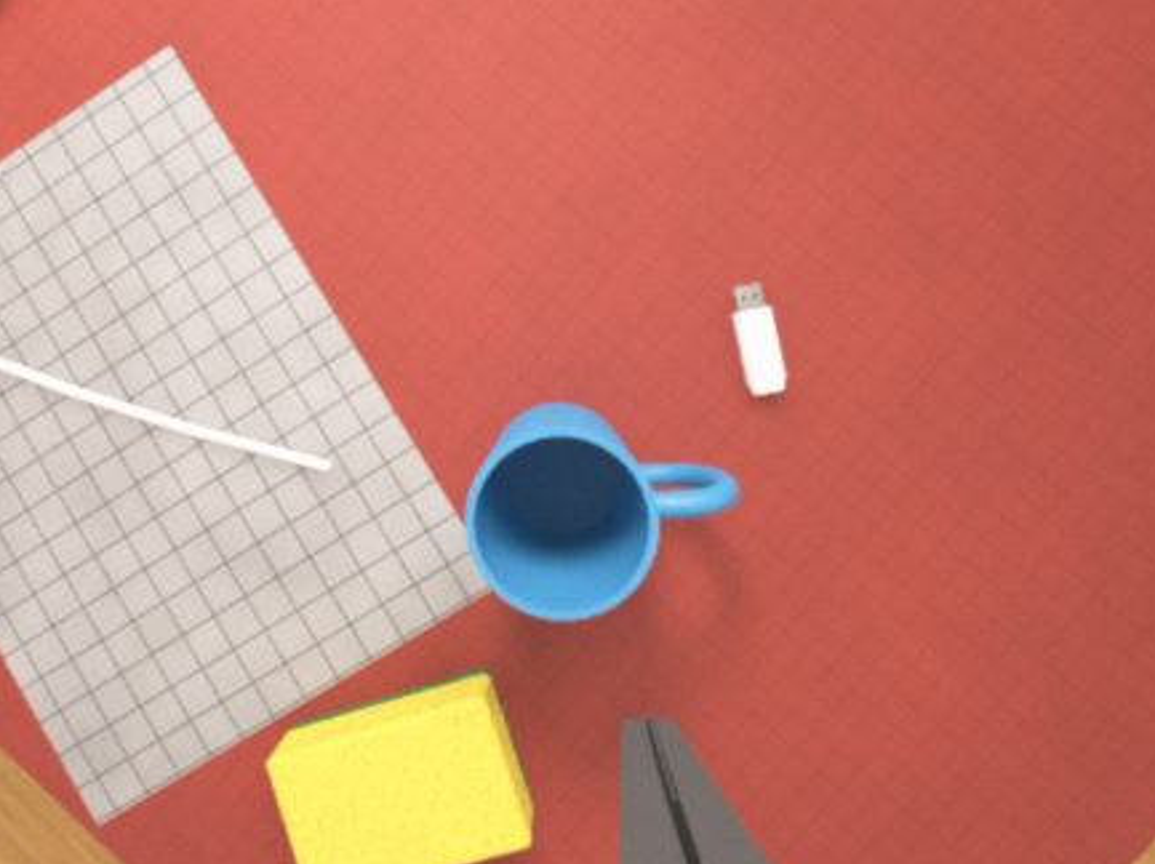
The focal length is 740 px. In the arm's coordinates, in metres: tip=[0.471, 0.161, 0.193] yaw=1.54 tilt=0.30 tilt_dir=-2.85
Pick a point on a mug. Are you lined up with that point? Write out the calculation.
Mug: at (574, 513)
Where the gripper would land: (589, 499)
Error right in the picture ≈ -0.008 m
Error up in the picture ≈ -0.006 m
Picture right, in the arm's axes = (cos(yaw), sin(yaw)) = (cos(1.54), sin(1.54)) = (0.031, 1.000)
Picture up, in the arm's axes = (-sin(yaw), cos(yaw)) = (-1.000, 0.031)
Move = error right × picture right + error up × picture up = -0.008 × (0.031, 1.000) + (-0.006) × (-1.000, 0.031) = (0.006, -0.008) m
Goal = tip + move = (0.471, 0.161) + (0.006, -0.008) = (0.477, 0.153) m
Distance to move = √(0.006² + (-0.008)²) = 0.010 m
Lined up (within 0.02 m)? 0.010 < 0.02, so yes
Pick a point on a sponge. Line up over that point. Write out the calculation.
Sponge: at (401, 788)
Where the gripper would land: (589, 499)
Error right in the picture ≈ -0.087 m
Error up in the picture ≈ -0.121 m
Picture right, in the arm's axes = (cos(yaw), sin(yaw)) = (cos(1.54), sin(1.54)) = (0.031, 1.000)
Picture up, in the arm's axes = (-sin(yaw), cos(yaw)) = (-1.000, 0.031)
Move = error right × picture right + error up × picture up = -0.087 × (0.031, 1.000) + (-0.121) × (-1.000, 0.031) = (0.118, -0.091) m
Goal = tip + move = (0.471, 0.161) + (0.118, -0.091) = (0.589, 0.070) m
Distance to move = √(0.118² + (-0.091)²) = 0.149 m
Lined up before moving (within 0.02 m)? 0.149 ≥ 0.02, so no
